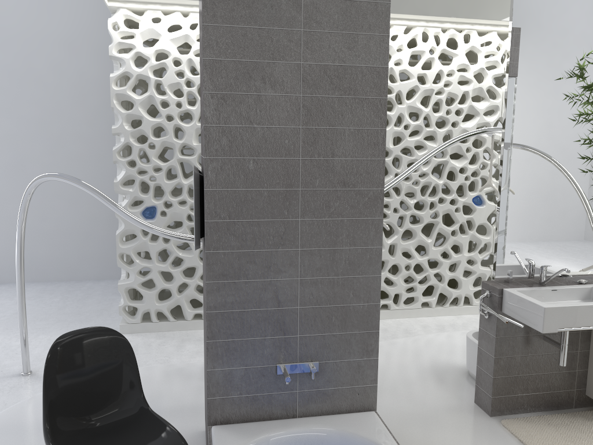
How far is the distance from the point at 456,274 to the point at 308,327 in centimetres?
384

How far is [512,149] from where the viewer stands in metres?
3.20

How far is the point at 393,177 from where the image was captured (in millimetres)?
5449

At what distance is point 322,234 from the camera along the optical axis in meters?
2.29

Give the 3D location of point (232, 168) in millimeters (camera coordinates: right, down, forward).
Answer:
(-270, -229, 2170)

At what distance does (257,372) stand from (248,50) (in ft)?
4.59

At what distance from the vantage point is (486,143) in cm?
561

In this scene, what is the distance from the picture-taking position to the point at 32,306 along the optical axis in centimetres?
599

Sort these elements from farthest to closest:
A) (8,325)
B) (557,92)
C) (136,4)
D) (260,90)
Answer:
(8,325), (136,4), (557,92), (260,90)

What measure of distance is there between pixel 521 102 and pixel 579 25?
0.60 m

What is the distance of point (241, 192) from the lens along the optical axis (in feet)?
7.19

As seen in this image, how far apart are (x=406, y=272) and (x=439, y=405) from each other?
7.56 ft

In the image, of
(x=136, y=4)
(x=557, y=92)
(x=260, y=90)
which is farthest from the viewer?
(x=136, y=4)

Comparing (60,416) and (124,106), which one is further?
(124,106)

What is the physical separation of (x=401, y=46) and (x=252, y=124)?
3658 mm

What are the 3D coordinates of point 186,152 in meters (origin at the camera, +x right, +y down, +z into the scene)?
(-1.55, -0.99, 7.20)

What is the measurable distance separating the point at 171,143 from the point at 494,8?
134 inches

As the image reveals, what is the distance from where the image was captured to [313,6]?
2.14 m

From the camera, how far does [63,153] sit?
6891 millimetres

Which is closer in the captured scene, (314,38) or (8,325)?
(314,38)

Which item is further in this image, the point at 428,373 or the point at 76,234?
the point at 76,234

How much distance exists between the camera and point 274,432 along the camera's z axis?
2.24 meters

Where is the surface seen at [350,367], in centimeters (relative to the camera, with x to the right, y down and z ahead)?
(25, 68, 241)
